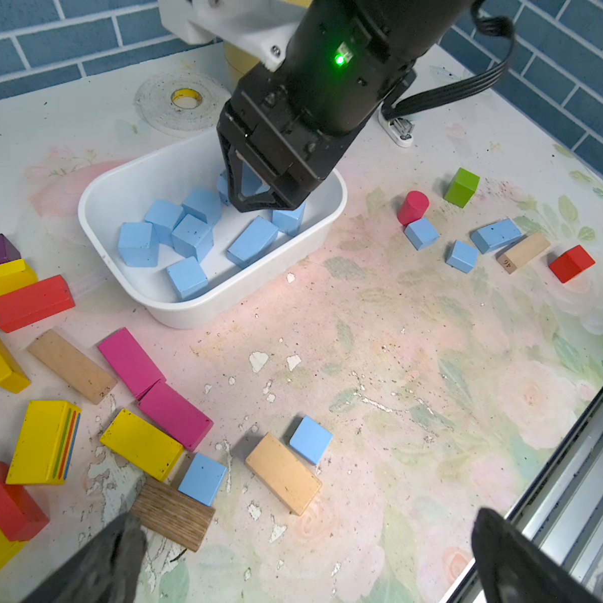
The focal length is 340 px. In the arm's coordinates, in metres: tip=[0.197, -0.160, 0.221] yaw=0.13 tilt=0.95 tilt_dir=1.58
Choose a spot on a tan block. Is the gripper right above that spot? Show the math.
Tan block: at (282, 473)
Going straight down, the gripper lands at: (265, 509)
Offset right in the picture ≈ 0.011 m
Offset up in the picture ≈ 0.024 m
Picture right, in the arm's axes = (cos(yaw), sin(yaw)) = (cos(0.13), sin(0.13)) = (0.992, 0.130)
Picture up, in the arm's axes = (-sin(yaw), cos(yaw)) = (-0.130, 0.992)
Move = offset right × picture right + offset up × picture up = 0.011 × (0.992, 0.130) + 0.024 × (-0.130, 0.992) = (0.008, 0.025) m
Goal = tip + move = (0.197, -0.160) + (0.008, 0.025) = (0.205, -0.135) m
Length of the move = √(0.008² + 0.025²) = 0.026 m
Lined up (within 0.02 m)? 0.026 ≥ 0.02, so no
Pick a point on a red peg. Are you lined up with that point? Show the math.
Red peg: at (413, 207)
Going straight down, the gripper lands at: (265, 509)
Offset right in the picture ≈ 0.164 m
Offset up in the picture ≈ 0.304 m
Picture right, in the arm's axes = (cos(yaw), sin(yaw)) = (cos(0.13), sin(0.13)) = (0.992, 0.130)
Picture up, in the arm's axes = (-sin(yaw), cos(yaw)) = (-0.130, 0.992)
Move = offset right × picture right + offset up × picture up = 0.164 × (0.992, 0.130) + 0.304 × (-0.130, 0.992) = (0.123, 0.323) m
Goal = tip + move = (0.197, -0.160) + (0.123, 0.323) = (0.320, 0.163) m
Length of the move = √(0.123² + 0.323²) = 0.346 m
Lined up (within 0.02 m)? 0.346 ≥ 0.02, so no
